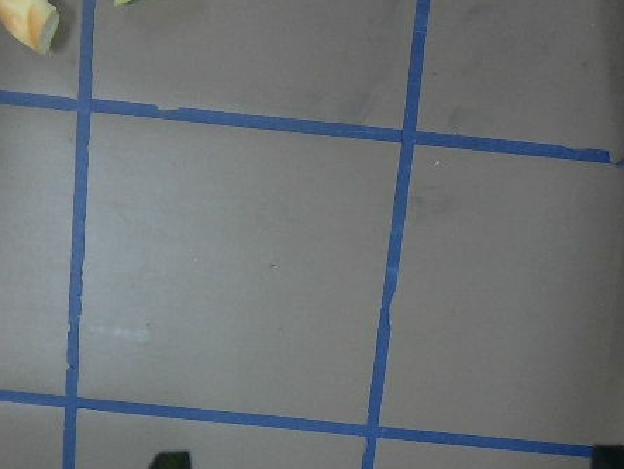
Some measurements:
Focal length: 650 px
**At what distance from the camera does the surface at x=551, y=86 appear, in inches? No need to be exact. Say it as you would aloud.**
Nineteen inches

**Find the depth of the surface at x=269, y=180. Report lengths in inches. No need to be exact. Say it as you would aloud.**
Twenty inches

**In this photo, does the surface at x=459, y=362 lie less than 10 inches from the point the shot was taken from? Return a boolean.**
False

